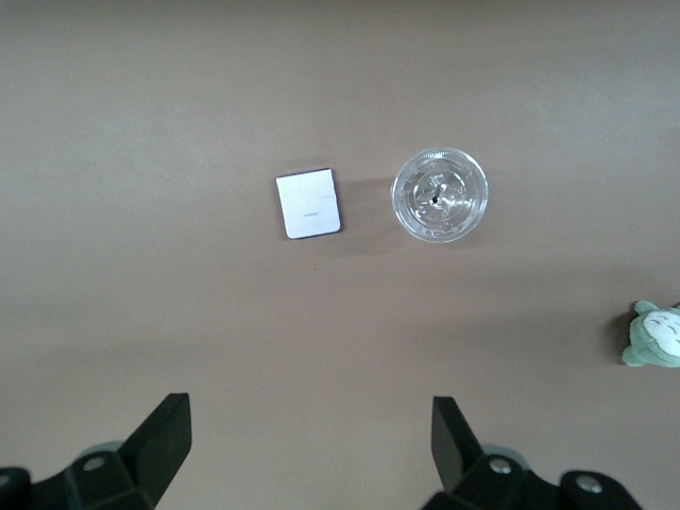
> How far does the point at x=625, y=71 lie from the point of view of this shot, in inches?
About 21.0 in.
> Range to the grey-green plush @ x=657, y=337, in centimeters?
It's about 53.1 cm away.
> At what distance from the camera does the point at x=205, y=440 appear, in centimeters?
Depth: 62.8 cm.
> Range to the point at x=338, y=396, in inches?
24.1 in from the camera.
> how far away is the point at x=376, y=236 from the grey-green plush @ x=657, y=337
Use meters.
Somewhere around 0.389 m.
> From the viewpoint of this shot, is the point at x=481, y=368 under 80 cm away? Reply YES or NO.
YES
